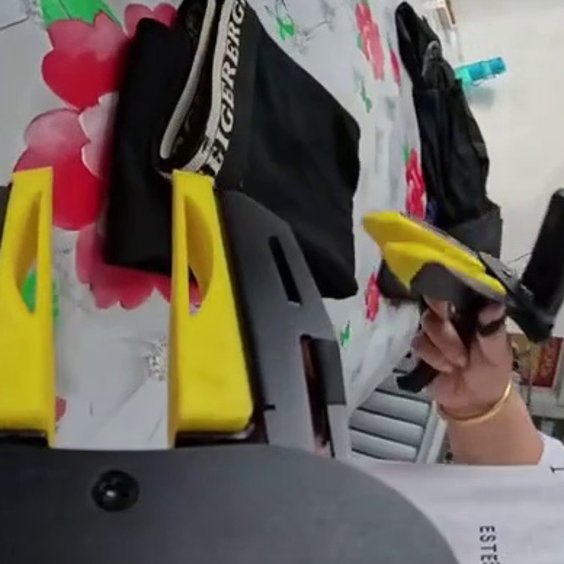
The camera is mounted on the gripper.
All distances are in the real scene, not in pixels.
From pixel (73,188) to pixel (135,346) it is 0.106 m.
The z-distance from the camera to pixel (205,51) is 0.221 m.
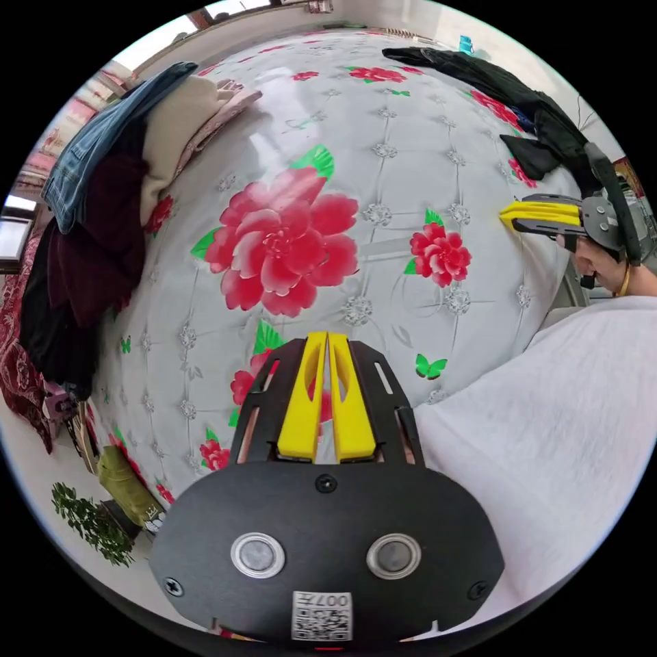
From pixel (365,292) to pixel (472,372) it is 0.161 m.
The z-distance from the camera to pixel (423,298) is 0.196 m.
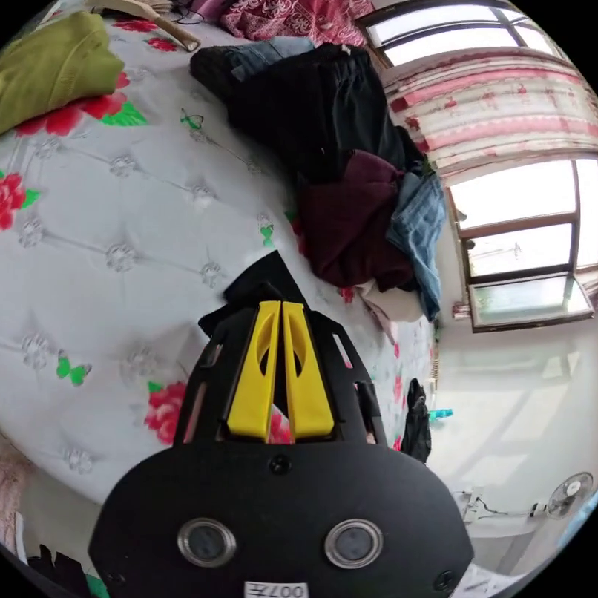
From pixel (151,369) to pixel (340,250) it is 0.390 m.
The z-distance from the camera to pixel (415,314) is 0.579 m.
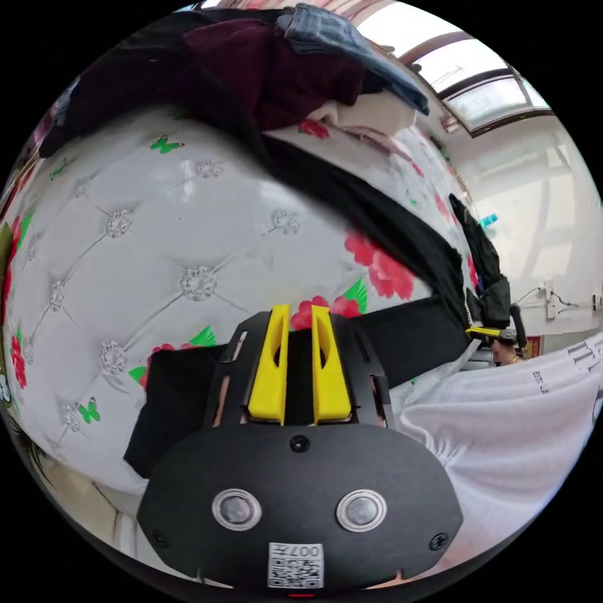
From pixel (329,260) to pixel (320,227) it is 0.046 m.
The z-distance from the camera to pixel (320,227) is 0.214 m.
